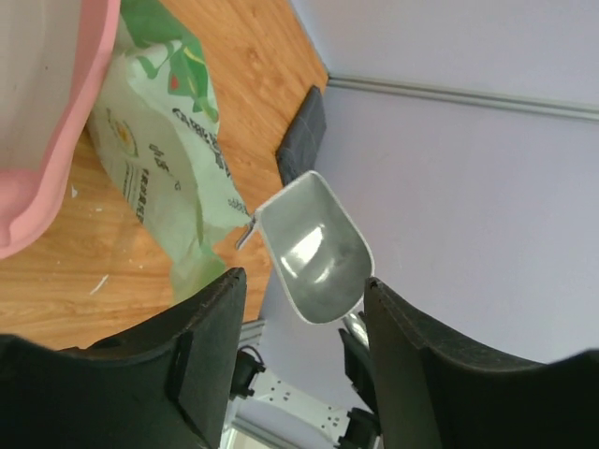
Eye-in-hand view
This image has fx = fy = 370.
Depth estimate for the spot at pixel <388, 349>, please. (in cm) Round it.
9 centimetres
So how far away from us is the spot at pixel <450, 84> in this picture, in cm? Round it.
93 centimetres
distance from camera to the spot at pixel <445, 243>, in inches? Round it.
37 inches
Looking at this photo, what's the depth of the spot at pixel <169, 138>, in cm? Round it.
27 centimetres
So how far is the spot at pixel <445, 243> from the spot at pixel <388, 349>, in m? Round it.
0.90 metres
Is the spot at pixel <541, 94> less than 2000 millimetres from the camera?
yes
